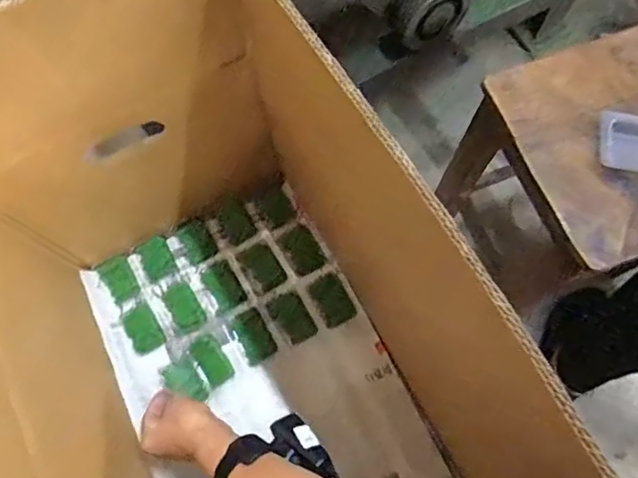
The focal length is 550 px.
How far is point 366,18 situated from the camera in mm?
923

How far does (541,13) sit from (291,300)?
86.2cm

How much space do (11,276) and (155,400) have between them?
8.20 inches

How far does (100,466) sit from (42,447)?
0.083m

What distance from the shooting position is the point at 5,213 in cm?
58.0

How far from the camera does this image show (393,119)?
110.9 cm

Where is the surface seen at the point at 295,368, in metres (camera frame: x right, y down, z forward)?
(-0.029, 0.164, 0.700)

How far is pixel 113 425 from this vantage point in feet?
1.986

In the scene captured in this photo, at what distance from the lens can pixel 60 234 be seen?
681 mm

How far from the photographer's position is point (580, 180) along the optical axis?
0.595 metres

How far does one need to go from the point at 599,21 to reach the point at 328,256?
2.919ft

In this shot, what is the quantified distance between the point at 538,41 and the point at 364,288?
0.822 meters

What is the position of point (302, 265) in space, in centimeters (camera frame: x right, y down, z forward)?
(-2.2, 3.5, 72.7)

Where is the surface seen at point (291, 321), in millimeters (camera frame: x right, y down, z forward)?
(-36, 107, 715)

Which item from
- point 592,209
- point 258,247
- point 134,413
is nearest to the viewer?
point 592,209

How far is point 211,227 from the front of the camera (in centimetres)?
75.8

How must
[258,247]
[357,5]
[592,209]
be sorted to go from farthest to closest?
[357,5] > [258,247] > [592,209]

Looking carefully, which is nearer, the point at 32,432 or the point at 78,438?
the point at 32,432

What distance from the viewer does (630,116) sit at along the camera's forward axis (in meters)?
0.589

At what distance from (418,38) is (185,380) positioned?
2.217ft

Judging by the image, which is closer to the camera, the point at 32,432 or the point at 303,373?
the point at 32,432

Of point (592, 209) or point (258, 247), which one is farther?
point (258, 247)

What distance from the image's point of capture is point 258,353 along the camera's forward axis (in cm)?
70.6
